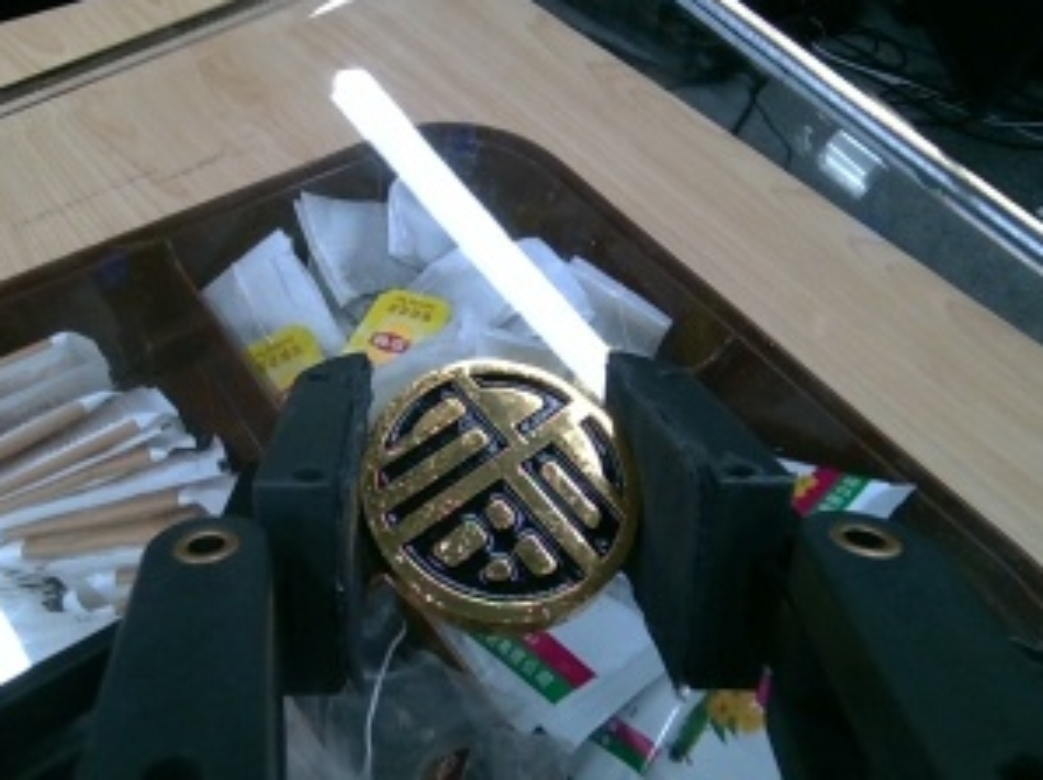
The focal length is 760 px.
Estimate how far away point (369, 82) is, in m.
0.390
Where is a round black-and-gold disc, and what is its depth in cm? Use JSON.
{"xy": [498, 501], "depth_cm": 8.8}
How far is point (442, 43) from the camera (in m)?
0.417
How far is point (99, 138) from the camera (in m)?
0.348
